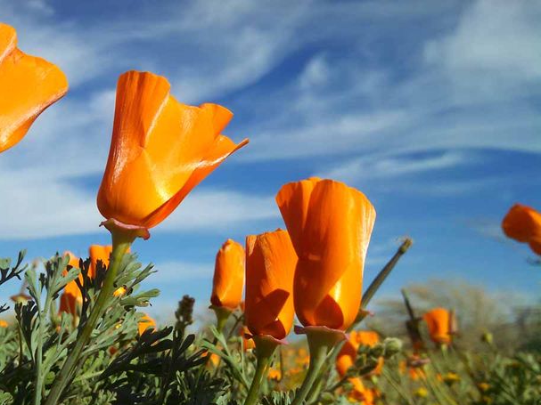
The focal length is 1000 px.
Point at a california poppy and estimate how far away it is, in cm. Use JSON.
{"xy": [157, 151], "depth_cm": 29.7}
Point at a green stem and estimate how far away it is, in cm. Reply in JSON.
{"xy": [74, 352], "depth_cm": 27.2}
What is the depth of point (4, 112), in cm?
30.7
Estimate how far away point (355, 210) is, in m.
0.30
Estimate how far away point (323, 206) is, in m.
0.30
